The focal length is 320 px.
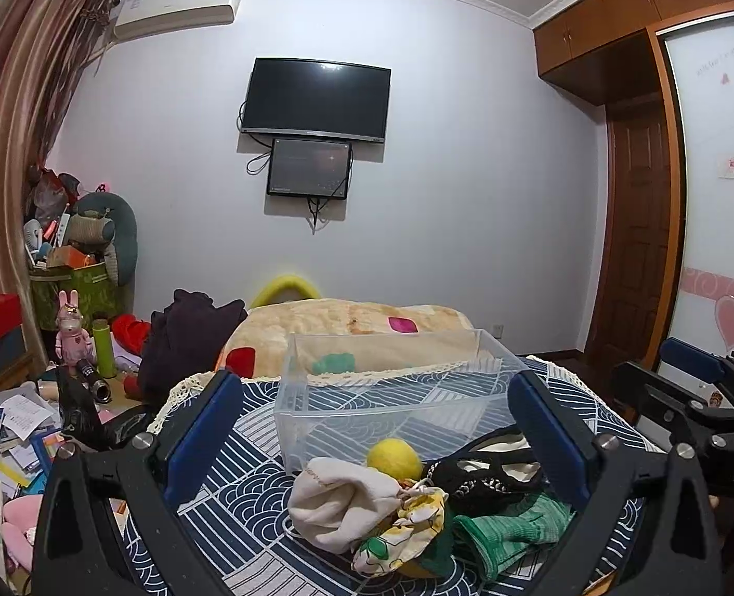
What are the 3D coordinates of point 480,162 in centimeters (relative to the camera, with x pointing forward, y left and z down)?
(167.1, -66.1, -78.8)

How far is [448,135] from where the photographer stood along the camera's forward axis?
1.602 metres

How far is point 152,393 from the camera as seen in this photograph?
604mm

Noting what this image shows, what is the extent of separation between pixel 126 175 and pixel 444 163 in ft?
5.929

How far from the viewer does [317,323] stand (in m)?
0.843

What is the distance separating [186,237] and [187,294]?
81.1cm

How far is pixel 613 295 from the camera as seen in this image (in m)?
1.829

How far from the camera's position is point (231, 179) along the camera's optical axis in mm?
1453

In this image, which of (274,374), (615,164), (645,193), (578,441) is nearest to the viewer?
(578,441)

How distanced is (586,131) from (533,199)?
860 mm

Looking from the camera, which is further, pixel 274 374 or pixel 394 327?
pixel 394 327

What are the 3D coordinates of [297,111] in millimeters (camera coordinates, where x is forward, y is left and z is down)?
(1370, 356, -923)

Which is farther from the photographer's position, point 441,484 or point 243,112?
point 243,112

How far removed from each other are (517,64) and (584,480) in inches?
94.45

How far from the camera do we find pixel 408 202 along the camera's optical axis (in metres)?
1.655

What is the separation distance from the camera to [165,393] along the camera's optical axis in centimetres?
60.4

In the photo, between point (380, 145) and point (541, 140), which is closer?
point (380, 145)

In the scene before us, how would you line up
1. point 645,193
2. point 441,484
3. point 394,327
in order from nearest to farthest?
point 441,484
point 394,327
point 645,193

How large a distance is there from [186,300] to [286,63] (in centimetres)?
129.8

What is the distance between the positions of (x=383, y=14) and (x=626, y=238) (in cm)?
220.5

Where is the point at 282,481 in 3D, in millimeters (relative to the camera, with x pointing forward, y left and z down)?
(250, 78, 168)

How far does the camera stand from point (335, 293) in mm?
1706

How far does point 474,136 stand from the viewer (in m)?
1.627
